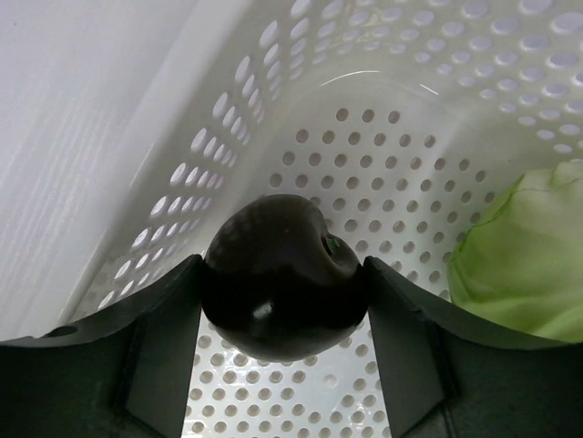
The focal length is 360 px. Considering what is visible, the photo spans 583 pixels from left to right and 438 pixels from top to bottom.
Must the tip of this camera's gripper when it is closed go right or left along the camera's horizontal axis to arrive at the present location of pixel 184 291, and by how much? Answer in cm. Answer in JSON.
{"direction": "left", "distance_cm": 3.3}

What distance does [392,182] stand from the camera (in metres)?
0.170

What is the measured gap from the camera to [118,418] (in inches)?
2.76

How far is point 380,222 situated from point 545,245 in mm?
72

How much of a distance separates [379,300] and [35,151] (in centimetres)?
16.5

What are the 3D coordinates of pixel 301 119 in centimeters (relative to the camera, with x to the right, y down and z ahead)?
(0.4, -4.7, 16.0)

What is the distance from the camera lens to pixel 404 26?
128 millimetres

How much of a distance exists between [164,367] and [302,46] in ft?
0.364

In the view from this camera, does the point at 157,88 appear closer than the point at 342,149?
Yes

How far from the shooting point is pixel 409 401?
9.3 cm

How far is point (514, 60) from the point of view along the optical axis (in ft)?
0.409

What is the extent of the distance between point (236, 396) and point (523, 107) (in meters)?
0.193

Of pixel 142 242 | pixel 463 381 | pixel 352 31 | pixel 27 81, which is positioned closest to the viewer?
pixel 463 381

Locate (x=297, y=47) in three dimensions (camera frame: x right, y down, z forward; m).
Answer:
(0.002, -0.060, 0.121)

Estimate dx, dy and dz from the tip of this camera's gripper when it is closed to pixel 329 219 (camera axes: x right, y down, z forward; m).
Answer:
(0.019, -0.021, 0.022)

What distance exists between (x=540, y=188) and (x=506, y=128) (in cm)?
5.2

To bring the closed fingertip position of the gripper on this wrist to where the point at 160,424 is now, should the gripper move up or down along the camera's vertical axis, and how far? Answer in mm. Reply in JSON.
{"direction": "down", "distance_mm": 33}

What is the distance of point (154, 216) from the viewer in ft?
0.344

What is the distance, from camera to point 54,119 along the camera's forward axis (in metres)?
0.160

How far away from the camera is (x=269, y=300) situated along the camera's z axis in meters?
0.116

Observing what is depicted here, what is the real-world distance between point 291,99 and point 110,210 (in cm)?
9.8

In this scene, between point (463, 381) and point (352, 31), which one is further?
point (352, 31)

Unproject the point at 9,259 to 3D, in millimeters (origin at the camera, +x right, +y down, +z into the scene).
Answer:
(-138, 18, 171)

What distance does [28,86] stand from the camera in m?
0.157

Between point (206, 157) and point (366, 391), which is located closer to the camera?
point (206, 157)

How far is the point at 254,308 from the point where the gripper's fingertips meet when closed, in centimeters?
3.5

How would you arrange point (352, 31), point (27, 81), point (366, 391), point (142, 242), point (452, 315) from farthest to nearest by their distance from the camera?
point (366, 391) > point (27, 81) > point (352, 31) > point (142, 242) > point (452, 315)
